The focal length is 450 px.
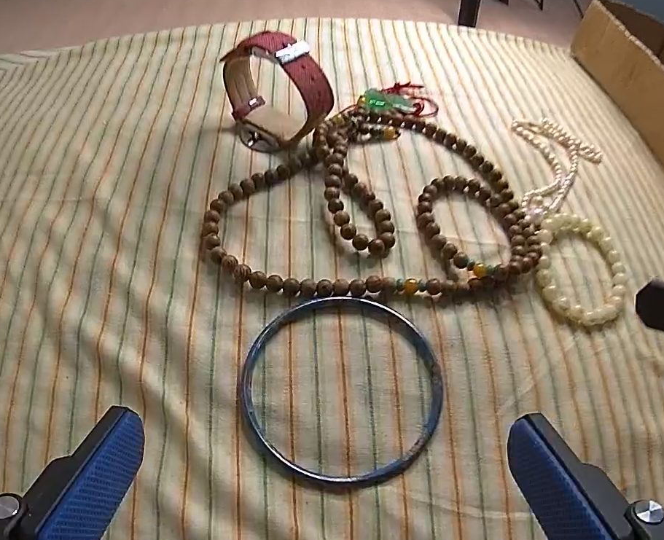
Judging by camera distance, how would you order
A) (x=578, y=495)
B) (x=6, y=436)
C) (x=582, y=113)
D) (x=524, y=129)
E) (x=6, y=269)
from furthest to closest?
(x=582, y=113) → (x=524, y=129) → (x=6, y=269) → (x=6, y=436) → (x=578, y=495)

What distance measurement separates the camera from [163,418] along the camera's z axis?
5.66 inches

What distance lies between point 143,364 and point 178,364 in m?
0.014

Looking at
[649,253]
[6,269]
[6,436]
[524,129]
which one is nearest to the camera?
[6,436]

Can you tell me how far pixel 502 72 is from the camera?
11.56 inches

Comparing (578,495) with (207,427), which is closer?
(578,495)

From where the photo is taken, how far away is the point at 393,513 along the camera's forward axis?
0.438ft

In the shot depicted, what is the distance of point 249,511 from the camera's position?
0.130 meters

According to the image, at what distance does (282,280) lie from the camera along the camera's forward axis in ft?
0.568

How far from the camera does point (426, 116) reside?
246 mm

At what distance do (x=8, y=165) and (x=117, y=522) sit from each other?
19.4cm

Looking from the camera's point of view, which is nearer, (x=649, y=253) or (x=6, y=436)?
(x=6, y=436)

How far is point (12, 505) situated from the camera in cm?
5.9

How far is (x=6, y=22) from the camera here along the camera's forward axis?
29.8cm

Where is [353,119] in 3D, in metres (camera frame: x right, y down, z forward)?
(0.012, -0.079, 0.227)

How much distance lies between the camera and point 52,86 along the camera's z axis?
23.6 cm

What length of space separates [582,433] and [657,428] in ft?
0.152

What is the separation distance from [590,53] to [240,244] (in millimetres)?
339

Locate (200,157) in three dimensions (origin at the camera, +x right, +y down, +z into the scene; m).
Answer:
(-0.064, -0.056, 0.210)

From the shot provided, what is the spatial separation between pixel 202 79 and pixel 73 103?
0.082 meters

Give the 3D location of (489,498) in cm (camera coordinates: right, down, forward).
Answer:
(5.6, 8.0, 13.7)

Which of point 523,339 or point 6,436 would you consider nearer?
point 6,436

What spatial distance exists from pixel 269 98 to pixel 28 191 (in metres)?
0.142
